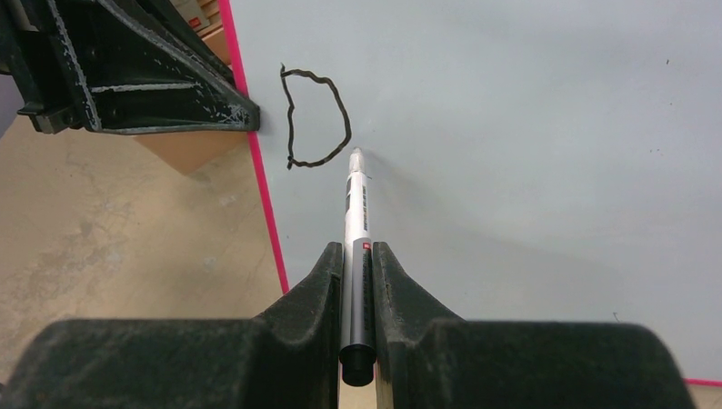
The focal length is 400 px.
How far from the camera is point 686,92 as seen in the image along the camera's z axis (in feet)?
0.596

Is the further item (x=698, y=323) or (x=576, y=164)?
(x=698, y=323)

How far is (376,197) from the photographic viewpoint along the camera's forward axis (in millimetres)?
241

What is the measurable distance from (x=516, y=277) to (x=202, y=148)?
1.100 feet

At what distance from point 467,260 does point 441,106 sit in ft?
0.344

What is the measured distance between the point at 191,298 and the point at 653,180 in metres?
0.388

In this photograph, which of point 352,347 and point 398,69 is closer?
point 352,347

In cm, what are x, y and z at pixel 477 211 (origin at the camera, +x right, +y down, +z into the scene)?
(6.9, 0.4, 23.4)

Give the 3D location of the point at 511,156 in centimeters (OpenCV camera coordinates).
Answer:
(8.1, -2.6, 21.2)

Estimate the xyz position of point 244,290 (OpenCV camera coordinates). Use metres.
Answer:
(-0.115, 0.085, 0.388)

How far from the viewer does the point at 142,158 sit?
0.455 m

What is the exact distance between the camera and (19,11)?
0.171 m

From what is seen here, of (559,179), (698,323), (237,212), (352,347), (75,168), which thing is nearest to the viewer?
(352,347)

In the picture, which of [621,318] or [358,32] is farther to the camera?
[621,318]

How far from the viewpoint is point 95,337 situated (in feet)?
0.110

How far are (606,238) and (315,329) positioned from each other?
0.221 metres

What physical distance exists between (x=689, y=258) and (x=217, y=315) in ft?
1.231

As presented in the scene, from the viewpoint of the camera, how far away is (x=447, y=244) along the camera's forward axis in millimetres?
251

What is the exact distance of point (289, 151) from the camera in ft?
0.759

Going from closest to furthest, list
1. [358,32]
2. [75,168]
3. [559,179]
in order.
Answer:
[358,32] < [559,179] < [75,168]

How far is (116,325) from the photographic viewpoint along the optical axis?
0.113 ft

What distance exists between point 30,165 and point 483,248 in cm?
53.0

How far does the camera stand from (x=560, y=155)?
207 mm
